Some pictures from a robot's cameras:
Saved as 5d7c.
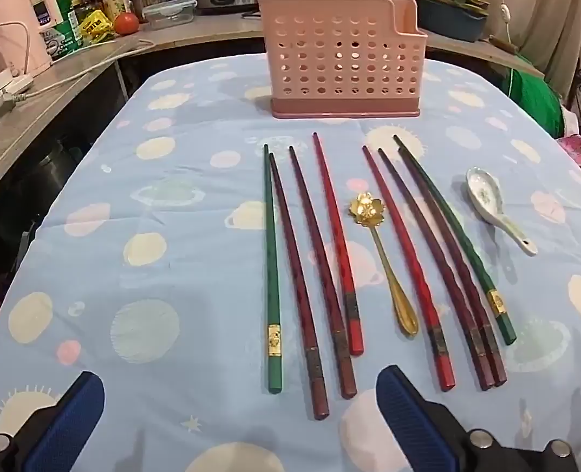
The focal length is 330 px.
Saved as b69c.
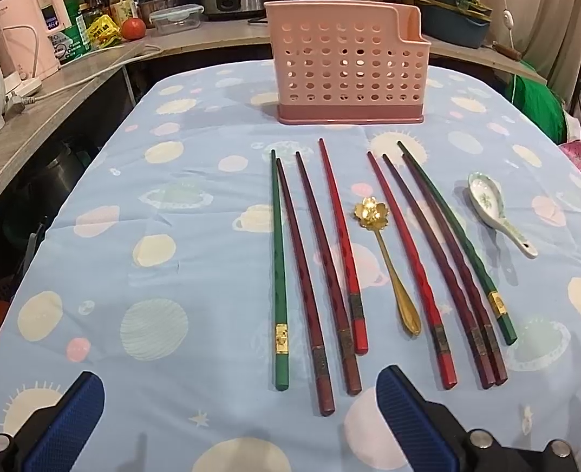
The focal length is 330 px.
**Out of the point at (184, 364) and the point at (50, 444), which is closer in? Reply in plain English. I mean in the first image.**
The point at (50, 444) is nearer.

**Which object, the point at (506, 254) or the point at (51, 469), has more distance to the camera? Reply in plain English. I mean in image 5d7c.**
That's the point at (506, 254).

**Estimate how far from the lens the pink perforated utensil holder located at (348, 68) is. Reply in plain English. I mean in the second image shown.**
I'd estimate 33.2 cm.

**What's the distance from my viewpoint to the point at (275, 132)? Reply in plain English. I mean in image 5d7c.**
34.6 cm from the camera.

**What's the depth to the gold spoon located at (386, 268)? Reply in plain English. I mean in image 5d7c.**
The gold spoon located at (386, 268) sits about 22.1 cm away.

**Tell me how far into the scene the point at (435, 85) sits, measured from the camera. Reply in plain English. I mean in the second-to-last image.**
I'd estimate 46.9 cm.

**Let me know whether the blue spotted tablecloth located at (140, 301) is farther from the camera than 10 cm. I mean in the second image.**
yes

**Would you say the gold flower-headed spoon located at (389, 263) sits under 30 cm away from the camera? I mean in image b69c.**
yes

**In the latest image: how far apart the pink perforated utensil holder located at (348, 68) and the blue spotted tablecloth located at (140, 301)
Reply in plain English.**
31.1 cm or so.

